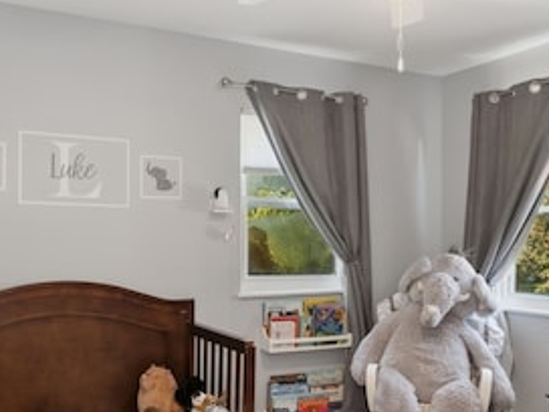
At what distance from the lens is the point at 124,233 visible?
3.59m

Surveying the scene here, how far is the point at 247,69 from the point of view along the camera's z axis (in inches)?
157

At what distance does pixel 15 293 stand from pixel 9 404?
517mm

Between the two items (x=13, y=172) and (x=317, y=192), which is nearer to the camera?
(x=13, y=172)

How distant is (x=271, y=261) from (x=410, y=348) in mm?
992

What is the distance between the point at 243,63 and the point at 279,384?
1.88 m

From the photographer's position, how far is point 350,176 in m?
4.16

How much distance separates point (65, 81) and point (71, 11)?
345mm

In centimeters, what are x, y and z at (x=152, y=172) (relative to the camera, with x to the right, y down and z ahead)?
(-65, -17, 369)

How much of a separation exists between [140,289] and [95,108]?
96 cm

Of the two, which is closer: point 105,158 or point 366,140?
point 105,158

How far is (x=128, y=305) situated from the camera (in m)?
3.52

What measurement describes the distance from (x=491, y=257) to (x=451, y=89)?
122cm

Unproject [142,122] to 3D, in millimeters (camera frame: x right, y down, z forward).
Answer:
(-695, -438, 3674)

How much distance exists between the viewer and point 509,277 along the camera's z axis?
4.12 metres

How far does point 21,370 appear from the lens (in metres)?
3.24

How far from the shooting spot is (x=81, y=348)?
3377 millimetres

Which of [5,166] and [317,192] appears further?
[317,192]

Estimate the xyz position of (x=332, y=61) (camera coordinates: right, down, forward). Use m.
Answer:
(0.36, -0.89, 4.29)

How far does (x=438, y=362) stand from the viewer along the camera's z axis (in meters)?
3.51

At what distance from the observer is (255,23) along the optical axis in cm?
361
